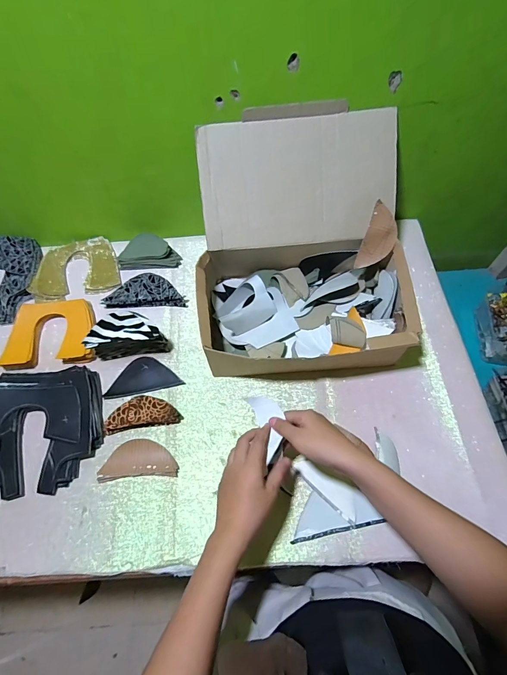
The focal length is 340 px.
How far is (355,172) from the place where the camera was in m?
0.551

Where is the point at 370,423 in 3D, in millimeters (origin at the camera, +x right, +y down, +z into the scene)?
(185, 137, 546)

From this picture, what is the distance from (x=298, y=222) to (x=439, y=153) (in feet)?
0.954

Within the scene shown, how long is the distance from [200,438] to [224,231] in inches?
13.43

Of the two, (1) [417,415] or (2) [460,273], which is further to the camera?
(2) [460,273]

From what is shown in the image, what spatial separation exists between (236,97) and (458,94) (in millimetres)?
349

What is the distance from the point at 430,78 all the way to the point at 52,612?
154.9 cm

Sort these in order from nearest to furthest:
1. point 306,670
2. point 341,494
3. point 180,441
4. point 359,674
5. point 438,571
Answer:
point 359,674
point 306,670
point 438,571
point 341,494
point 180,441

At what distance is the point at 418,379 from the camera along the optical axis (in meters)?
0.561

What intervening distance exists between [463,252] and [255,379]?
587mm

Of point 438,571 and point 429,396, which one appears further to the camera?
point 429,396

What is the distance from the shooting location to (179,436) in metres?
0.550

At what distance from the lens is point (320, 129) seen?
0.532 m

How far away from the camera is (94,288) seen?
2.229ft

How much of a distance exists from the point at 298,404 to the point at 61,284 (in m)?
0.518

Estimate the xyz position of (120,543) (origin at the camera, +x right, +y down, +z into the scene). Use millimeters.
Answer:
(-187, 289, 484)

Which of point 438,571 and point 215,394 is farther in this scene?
point 215,394

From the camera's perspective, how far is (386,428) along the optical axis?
54.3 centimetres

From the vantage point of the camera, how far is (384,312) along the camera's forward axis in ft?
1.911

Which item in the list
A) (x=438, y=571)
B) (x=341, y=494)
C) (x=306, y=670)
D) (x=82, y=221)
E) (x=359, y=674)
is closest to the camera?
(x=359, y=674)

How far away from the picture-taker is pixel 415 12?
44.4 cm

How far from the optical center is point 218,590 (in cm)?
34.4

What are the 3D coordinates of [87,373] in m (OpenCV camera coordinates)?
(-0.278, 0.061, 0.579)
